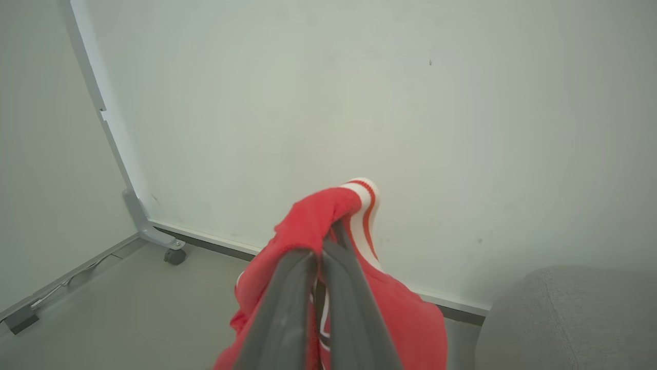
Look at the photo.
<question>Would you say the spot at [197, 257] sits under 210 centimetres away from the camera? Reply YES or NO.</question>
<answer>YES</answer>
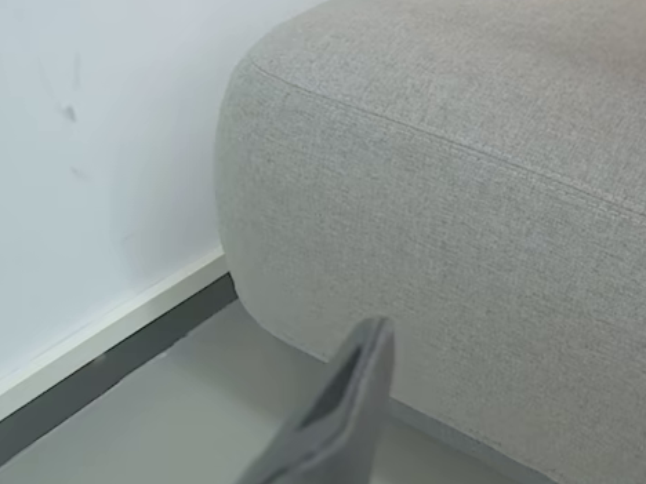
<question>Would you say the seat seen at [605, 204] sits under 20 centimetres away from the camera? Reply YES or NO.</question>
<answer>NO</answer>
